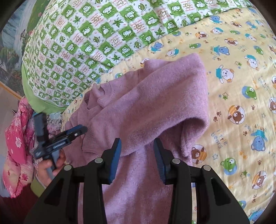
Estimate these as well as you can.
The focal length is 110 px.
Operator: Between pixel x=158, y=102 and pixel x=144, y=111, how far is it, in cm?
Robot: Approx. 3.3 centimeters.
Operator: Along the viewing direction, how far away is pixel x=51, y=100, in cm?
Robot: Approx. 44.3 centimeters.
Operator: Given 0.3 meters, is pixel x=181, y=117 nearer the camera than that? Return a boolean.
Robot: True
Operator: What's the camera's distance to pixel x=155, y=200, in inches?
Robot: Approx. 5.2 inches.
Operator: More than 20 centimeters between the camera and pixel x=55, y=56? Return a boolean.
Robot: True
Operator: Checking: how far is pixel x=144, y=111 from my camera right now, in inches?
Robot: Approx. 7.6 inches.
